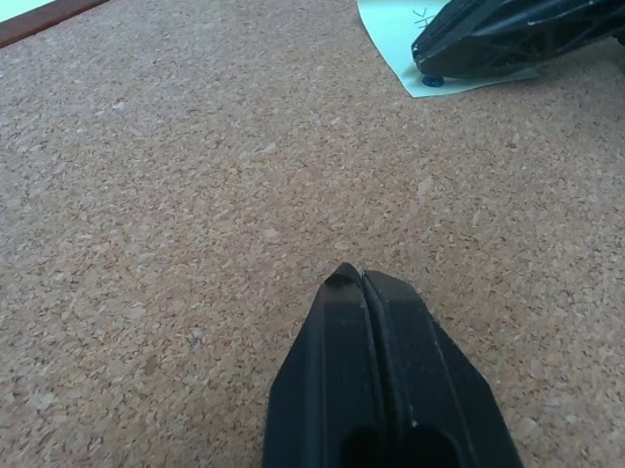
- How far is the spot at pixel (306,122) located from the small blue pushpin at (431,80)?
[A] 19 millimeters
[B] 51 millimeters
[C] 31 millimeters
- B
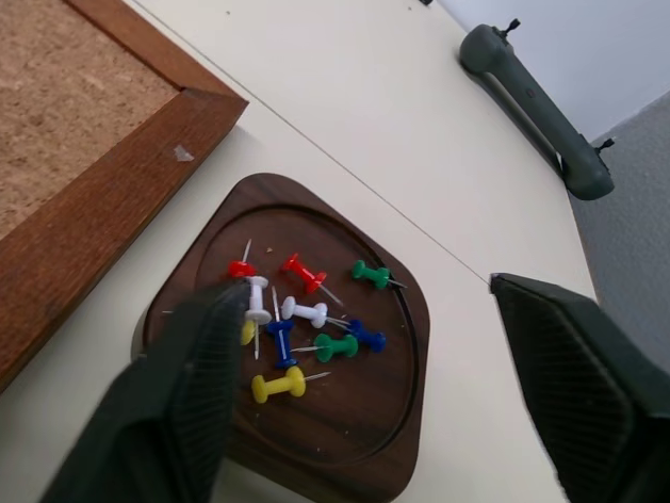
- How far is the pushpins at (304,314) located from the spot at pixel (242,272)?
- 26 millimeters
